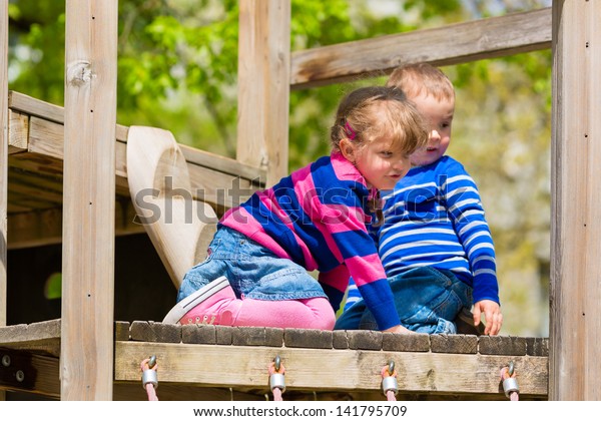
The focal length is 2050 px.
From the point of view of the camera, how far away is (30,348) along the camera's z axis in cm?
762

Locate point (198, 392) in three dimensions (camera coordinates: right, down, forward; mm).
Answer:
(-498, 891, 10055)

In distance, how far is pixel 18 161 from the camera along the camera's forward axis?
34.4 ft

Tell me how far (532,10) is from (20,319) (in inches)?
173

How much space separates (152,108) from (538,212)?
10202mm

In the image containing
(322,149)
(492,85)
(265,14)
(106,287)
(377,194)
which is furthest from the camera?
(492,85)

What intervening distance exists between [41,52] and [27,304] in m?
10.8

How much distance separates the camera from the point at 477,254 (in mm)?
9094

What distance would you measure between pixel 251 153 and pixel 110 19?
5.28m

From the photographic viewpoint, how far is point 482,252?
9.04m

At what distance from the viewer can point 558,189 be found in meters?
7.49

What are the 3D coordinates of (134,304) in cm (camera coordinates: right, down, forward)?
(-101, 57, 1254)

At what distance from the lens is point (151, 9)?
80.6 ft

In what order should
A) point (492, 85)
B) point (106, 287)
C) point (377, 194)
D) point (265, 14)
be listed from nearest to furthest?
point (106, 287) < point (377, 194) < point (265, 14) < point (492, 85)

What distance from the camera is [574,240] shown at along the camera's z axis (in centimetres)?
736

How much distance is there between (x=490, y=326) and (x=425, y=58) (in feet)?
13.4

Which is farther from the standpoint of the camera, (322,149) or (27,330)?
(322,149)

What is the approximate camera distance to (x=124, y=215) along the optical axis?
40.3 feet

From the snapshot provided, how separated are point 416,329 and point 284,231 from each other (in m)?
0.91

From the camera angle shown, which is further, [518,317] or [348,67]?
[518,317]

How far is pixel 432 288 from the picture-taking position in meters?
9.03

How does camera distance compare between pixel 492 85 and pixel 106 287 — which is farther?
pixel 492 85

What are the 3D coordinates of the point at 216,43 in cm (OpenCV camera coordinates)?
(-92, -183, 2248)
